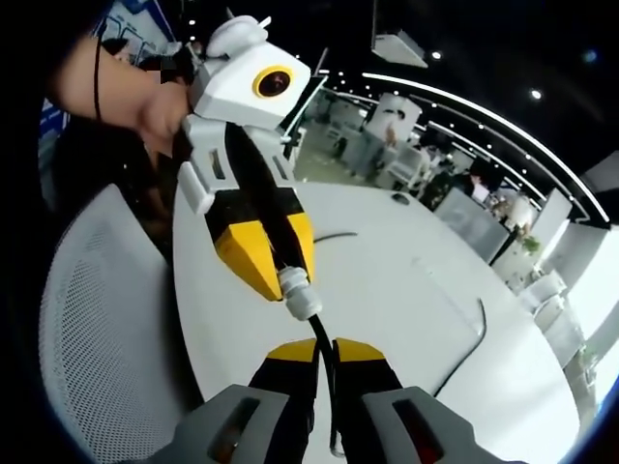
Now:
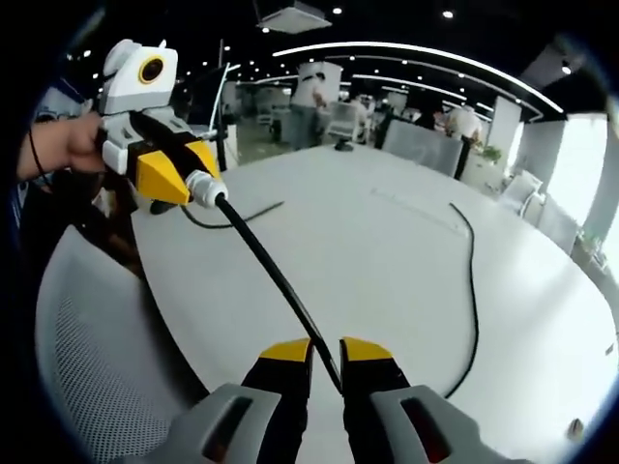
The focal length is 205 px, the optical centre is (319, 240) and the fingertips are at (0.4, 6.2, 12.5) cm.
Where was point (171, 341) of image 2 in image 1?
[181, 342]
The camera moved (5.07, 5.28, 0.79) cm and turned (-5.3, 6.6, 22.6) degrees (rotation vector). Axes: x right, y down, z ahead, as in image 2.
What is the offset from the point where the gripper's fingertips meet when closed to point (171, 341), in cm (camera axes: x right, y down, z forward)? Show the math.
Same point in image 1: (181, 342)
Lens distortion: too large to triangulate
Estimated depth: about 19.9 cm
Right of the camera: about -20.1 cm
Down from the camera: about 13.8 cm
Offset = (right, down, depth) - fingertips = (-20.1, 13.8, 19.9) - (0.4, 6.2, 12.5) = (-20.5, 7.6, 7.4) cm
Is that point where the fingertips would close? no
